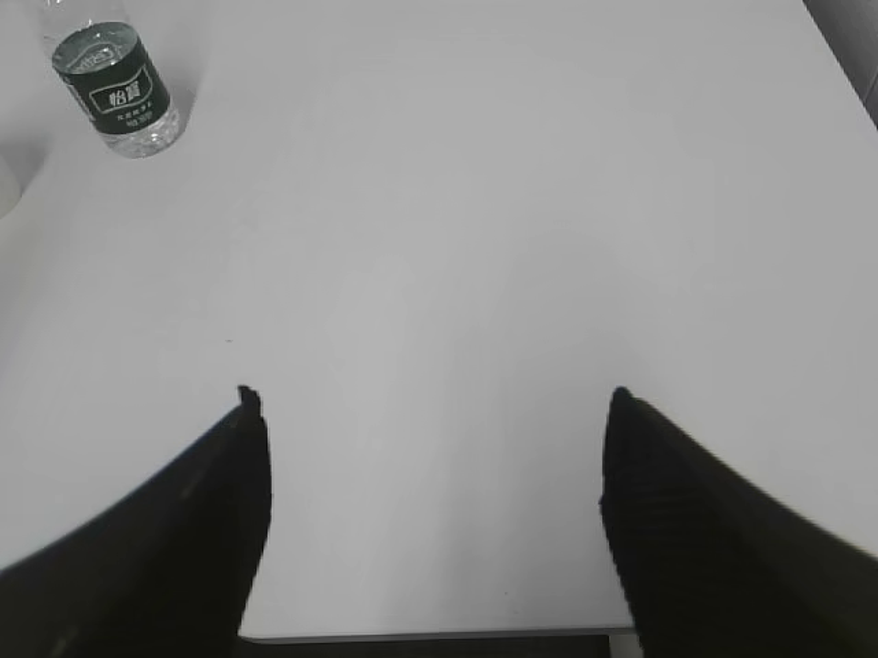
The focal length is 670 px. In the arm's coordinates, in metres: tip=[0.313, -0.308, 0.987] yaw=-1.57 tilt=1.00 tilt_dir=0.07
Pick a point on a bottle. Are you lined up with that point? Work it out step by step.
Bottle: pixel (92, 44)
Spot straight below the gripper: (476, 624)
Gap right in the picture: about -0.238 m
Gap up in the picture: about 0.349 m
Picture right, in the arm's axes = (cos(yaw), sin(yaw)) = (cos(-1.57), sin(-1.57)) = (0.001, -1.000)
Picture up, in the arm's axes = (-sin(yaw), cos(yaw)) = (1.000, 0.001)
Move = gap right * picture right + gap up * picture up = -0.238 * (0.001, -1.000) + 0.349 * (1.000, 0.001) = (0.349, 0.238) m
Target = tip + move = (0.313, -0.308) + (0.349, 0.238) = (0.662, -0.070) m
Distance to move = sqrt(0.349^2 + 0.238^2) = 0.422 m
Lined up (within 0.02 m)? 0.422 >= 0.02, so no
